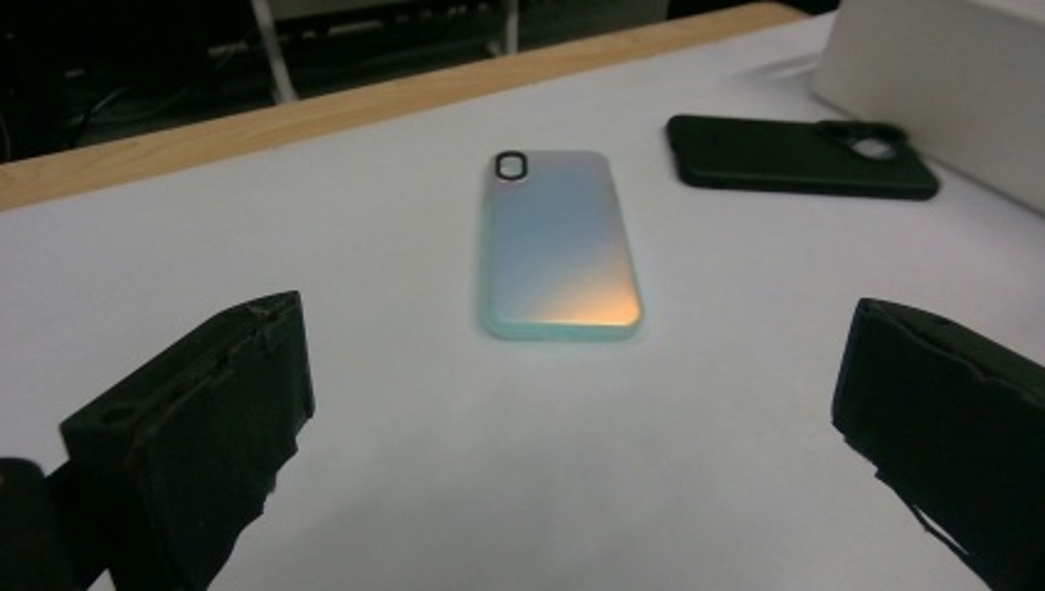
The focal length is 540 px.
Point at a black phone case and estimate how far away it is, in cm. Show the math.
Location: (799, 156)
Endpoints: (670, 149), (923, 163)
Apparent size = √((923 − 670)² + (163 − 149)²) = 253 px
Real size ≈ 16.4 cm
Distance = focal length × real size ÷ apparent size = 540 × 16.4 ÷ 253 = 35.0 cm
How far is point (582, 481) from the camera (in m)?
0.200
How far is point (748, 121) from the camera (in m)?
0.372
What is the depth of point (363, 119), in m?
0.408
